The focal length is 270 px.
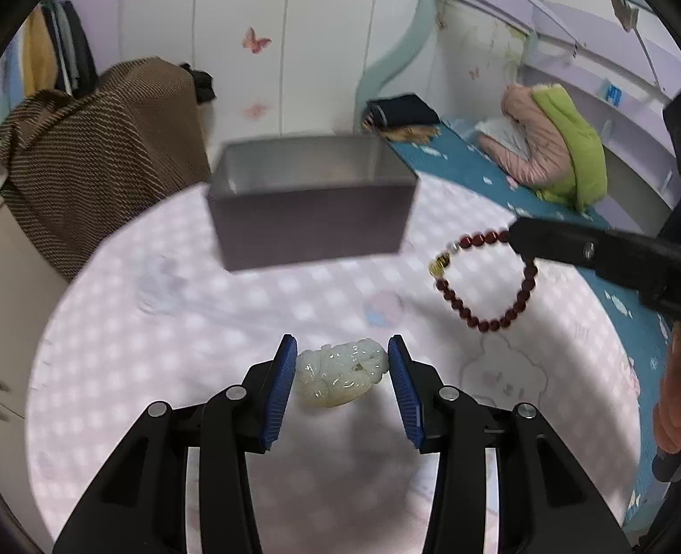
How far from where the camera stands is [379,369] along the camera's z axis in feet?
0.378

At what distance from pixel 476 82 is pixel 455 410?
1.822m

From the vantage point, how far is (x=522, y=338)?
0.171 m

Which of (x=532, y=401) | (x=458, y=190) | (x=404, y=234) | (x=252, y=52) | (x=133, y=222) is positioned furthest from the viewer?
(x=252, y=52)

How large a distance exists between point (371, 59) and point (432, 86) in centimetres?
39.7

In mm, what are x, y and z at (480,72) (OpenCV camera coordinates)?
(843, -1228, 1119)

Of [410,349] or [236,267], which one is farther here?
[236,267]

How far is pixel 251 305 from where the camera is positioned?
0.584 ft

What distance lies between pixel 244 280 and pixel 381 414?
13.2 cm

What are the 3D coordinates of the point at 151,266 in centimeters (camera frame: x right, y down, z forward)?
(-16.3, -0.9, 19.3)

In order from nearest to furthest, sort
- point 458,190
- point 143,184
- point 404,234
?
1. point 404,234
2. point 458,190
3. point 143,184

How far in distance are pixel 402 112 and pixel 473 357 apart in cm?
118.4

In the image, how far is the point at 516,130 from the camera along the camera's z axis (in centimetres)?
96.9

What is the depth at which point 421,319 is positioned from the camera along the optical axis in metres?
0.180

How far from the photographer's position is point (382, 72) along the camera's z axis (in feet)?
3.431

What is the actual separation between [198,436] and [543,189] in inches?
54.19

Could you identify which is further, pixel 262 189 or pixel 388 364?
pixel 262 189

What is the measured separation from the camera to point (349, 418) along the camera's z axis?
0.441 ft

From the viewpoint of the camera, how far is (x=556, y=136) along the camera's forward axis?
0.772m

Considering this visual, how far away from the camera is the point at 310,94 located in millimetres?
1076

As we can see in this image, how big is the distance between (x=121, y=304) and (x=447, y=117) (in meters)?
1.733

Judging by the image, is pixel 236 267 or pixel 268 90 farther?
pixel 268 90

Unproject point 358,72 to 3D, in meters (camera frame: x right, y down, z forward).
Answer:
(0.085, -0.990, 1.041)
